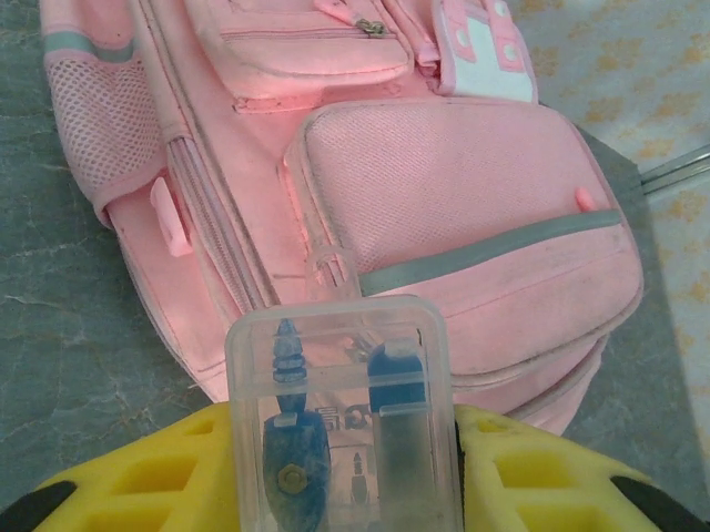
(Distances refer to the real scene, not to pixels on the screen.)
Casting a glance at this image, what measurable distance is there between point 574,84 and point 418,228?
0.511 metres

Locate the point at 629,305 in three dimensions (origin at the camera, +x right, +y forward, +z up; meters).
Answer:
(0.156, 0.241, -0.021)

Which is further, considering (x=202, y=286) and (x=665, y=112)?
(x=665, y=112)

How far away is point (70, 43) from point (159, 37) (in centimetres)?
4.7

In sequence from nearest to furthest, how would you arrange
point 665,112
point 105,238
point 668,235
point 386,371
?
point 386,371
point 105,238
point 665,112
point 668,235

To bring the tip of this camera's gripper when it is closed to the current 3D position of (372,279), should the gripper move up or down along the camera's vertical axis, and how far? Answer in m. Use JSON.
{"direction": "up", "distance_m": 0.030}

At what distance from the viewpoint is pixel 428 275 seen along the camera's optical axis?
0.595ft

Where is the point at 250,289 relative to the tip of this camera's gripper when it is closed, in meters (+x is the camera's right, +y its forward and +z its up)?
(-0.045, 0.100, 0.025)

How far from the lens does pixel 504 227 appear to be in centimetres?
22.1

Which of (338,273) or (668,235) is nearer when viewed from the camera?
(338,273)

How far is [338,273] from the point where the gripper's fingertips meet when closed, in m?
0.088

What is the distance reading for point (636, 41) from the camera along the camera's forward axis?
0.507 metres

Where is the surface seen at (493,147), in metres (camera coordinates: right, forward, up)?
(0.080, 0.244, 0.067)

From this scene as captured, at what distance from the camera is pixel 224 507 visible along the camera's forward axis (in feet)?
0.211

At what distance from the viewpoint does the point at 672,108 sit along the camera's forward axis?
598 mm

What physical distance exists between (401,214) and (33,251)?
19.9 cm

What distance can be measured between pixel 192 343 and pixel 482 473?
0.183 meters

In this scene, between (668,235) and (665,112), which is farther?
(668,235)

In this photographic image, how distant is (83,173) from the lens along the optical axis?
0.211m

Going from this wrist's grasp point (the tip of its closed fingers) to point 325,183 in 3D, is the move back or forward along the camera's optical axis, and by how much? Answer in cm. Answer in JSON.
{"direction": "forward", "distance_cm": 9.2}

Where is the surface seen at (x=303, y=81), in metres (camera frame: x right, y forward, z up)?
(-0.022, 0.211, 0.090)

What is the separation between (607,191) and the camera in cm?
28.3

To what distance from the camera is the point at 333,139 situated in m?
0.197

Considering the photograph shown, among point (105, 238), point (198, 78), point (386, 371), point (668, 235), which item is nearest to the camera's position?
point (386, 371)

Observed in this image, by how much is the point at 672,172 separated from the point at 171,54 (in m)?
0.787

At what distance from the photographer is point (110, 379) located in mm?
237

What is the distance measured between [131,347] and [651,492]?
25.1cm
